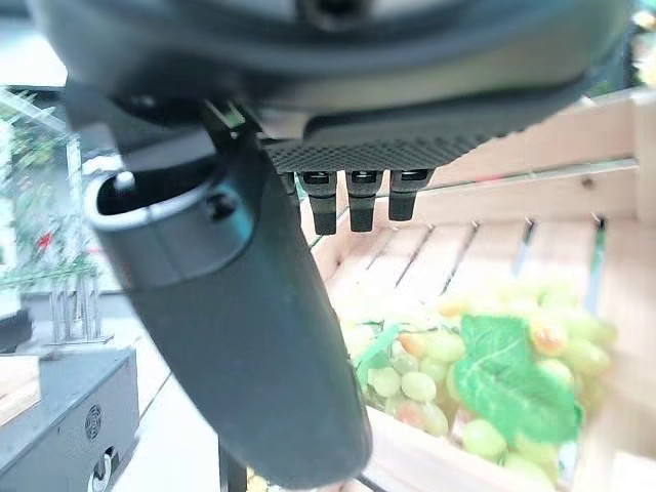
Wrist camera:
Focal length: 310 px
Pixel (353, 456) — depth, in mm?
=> 93 mm
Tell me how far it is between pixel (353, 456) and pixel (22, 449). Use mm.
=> 1094 mm
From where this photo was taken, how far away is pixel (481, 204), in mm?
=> 399 mm
